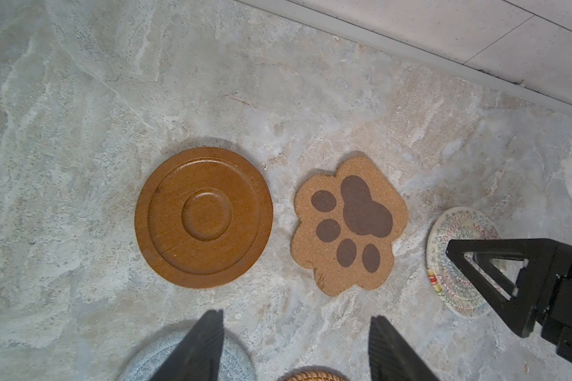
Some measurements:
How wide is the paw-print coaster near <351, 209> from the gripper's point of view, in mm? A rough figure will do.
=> Close to 119 mm.
